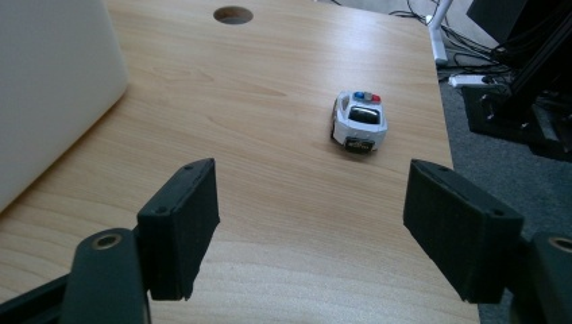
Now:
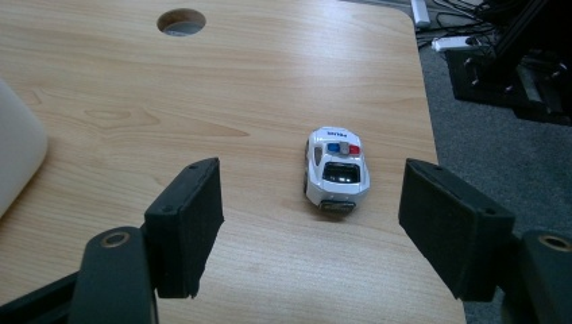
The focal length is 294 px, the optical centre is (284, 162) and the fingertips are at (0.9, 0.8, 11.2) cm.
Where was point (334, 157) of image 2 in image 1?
[359, 103]
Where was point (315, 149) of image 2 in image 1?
[342, 101]
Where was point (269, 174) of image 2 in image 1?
[301, 124]
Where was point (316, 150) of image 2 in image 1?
[343, 101]
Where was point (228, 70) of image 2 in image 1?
[270, 51]
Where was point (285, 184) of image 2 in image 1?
[315, 131]
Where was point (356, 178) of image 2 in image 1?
[376, 121]
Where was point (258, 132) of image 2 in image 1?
[293, 94]
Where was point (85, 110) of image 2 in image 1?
[154, 67]
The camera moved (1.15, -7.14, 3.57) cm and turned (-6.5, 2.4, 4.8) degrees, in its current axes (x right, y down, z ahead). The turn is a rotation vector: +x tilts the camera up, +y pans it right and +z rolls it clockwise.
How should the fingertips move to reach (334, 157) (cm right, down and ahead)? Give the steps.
Match in image 1: (359, 103)
Lens distortion: small
Without the rotation = (359, 103) rotated by (6.5, -2.4, -4.8) degrees = (341, 62)
Parallax in y = 62 - 157 = -95 px
Pixels from centre = 62 - 162 = -100 px
Depth = (focal length · move down - pixels from centre · move ahead) / parallax = (294 · (-7.14) - (-100) · 3.57) / (-95) = (-2099.16 - (-357)) / (-95) = -1742.16 / (-95) = 18.3 cm
Right of the camera = (x - centre x) · depth / focal length = (334 - 284) · 18.3 / 294 = 3.1 cm
Down from the camera = (y - centre y) · depth / focal length = (157 - 162) · 18.3 / 294 = -0.3 cm
Offset = (right, down, depth) - fingertips = (3.1, -0.3, 18.3) - (0.9, 0.8, 11.2) = (2.2, -1.1, 7.1) cm
Between the fingers? no
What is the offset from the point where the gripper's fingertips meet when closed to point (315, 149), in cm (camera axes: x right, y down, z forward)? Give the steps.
Match in image 1: (342, 101)
Lens distortion: small
Without the rotation = (342, 101) rotated by (6.5, -2.4, -4.8) degrees = (324, 62)
Parallax in y = 62 - 149 = -87 px
Pixels from centre = 62 - 162 = -100 px
Depth = (focal length · move down - pixels from centre · move ahead) / parallax = (294 · (-7.14) - (-100) · 3.57) / (-87) = (-2099.16 - (-357)) / (-87) = -1742.16 / (-87) = 20.0 cm
Right of the camera = (x - centre x) · depth / focal length = (315 - 284) · 20.0 / 294 = 2.1 cm
Down from the camera = (y - centre y) · depth / focal length = (149 - 162) · 20.0 / 294 = -0.9 cm
Offset = (right, down, depth) - fingertips = (2.1, -0.9, 20.0) - (0.9, 0.8, 11.2) = (1.2, -1.7, 8.8) cm
Between the fingers? no
